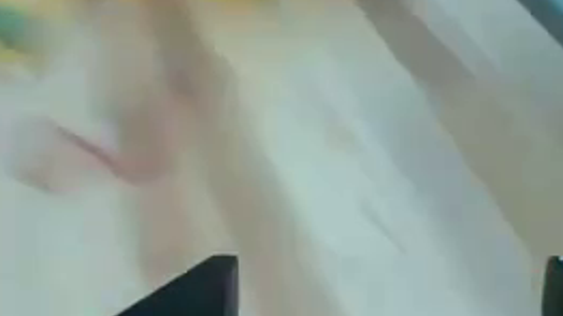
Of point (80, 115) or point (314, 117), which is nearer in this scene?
point (314, 117)

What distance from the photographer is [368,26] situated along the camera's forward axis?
1.390ft

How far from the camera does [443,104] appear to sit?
1.229ft

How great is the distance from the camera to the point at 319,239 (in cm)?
34.4

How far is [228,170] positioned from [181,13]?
14.0cm

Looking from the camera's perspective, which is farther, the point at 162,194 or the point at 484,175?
the point at 162,194

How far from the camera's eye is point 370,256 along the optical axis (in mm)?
332

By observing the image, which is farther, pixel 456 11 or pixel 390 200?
pixel 456 11

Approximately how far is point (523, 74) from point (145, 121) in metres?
0.219

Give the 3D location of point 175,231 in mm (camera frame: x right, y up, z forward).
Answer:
(-55, -38, 368)

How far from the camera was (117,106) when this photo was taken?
434 millimetres

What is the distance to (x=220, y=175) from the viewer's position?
1.255 feet

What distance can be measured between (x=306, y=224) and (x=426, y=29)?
5.73 inches

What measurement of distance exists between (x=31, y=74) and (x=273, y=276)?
9.31 inches

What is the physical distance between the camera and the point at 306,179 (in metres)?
0.367

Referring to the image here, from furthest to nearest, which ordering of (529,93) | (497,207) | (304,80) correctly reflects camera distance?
1. (304,80)
2. (529,93)
3. (497,207)

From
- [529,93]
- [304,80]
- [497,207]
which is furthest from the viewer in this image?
[304,80]

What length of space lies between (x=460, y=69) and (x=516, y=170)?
74mm

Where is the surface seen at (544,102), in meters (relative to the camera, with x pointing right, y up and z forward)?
(0.139, 0.029, 0.360)

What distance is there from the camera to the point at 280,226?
0.354 meters

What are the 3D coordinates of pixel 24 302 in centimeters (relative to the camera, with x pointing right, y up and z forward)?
(-13.1, -7.4, 36.5)

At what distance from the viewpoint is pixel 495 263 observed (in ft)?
1.030

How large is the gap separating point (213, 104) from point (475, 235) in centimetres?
17.3
